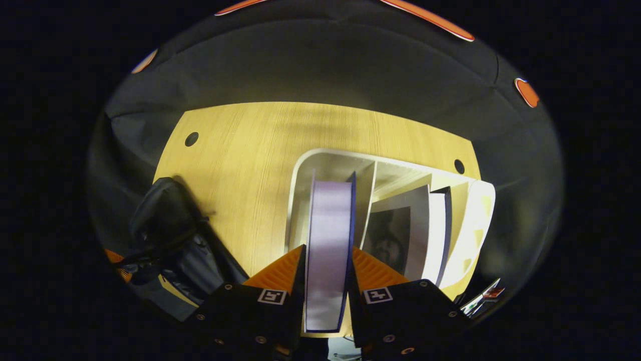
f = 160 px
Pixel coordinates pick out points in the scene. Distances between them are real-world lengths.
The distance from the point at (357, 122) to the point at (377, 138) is 2.8 inches.
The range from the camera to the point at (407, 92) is 9.9 inches.
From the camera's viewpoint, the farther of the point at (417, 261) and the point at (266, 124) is the point at (266, 124).
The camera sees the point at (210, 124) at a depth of 14.5 inches.
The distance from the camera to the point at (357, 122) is 15.3 inches.
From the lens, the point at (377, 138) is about 14.9 inches away.
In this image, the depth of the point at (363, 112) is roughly 15.7 inches.
